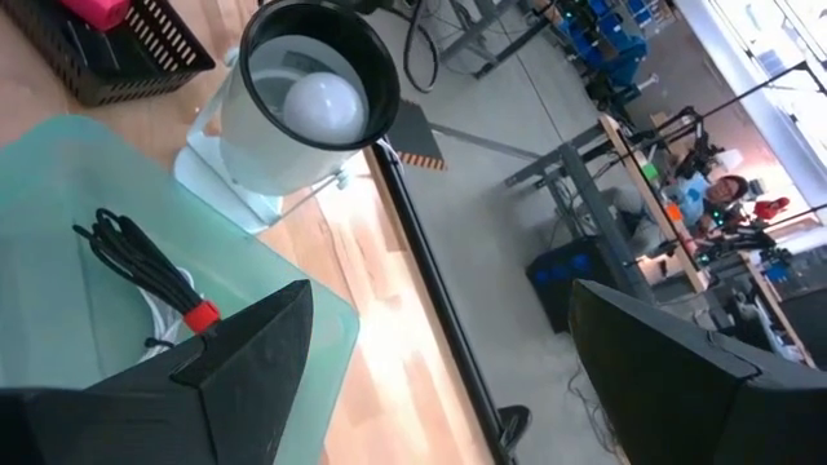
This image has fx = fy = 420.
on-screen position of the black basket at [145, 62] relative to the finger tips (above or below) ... above
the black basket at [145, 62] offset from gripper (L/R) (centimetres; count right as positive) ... -25.9
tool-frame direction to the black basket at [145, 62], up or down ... up
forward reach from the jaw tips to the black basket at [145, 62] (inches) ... 12.8
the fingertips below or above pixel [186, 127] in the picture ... below
